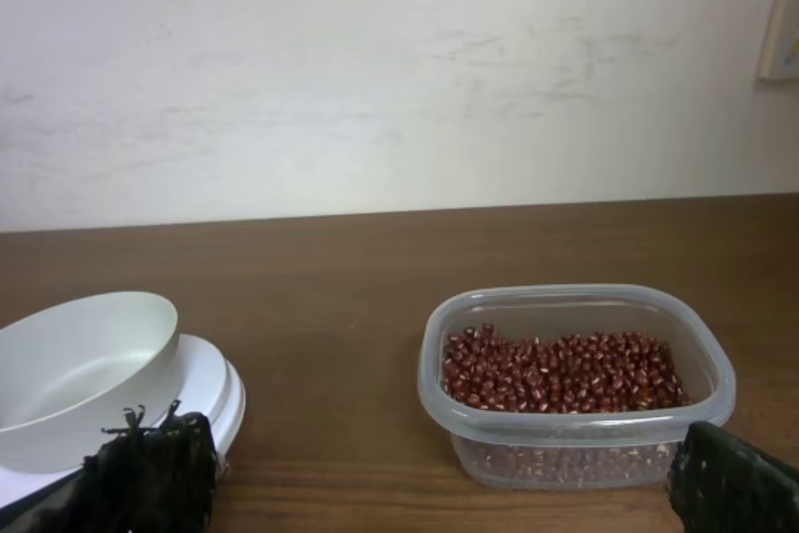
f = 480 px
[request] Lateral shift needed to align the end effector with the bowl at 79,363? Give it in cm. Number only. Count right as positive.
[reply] -25.1
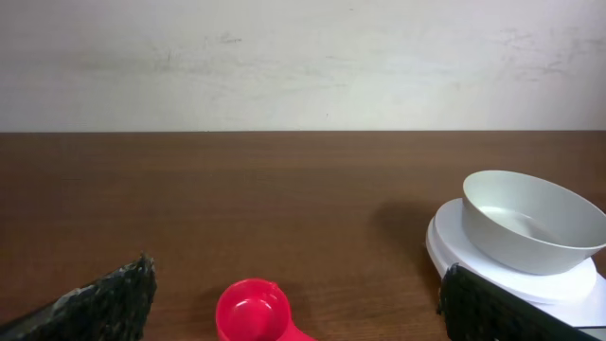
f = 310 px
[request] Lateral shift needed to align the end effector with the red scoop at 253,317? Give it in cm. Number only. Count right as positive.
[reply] -4.2
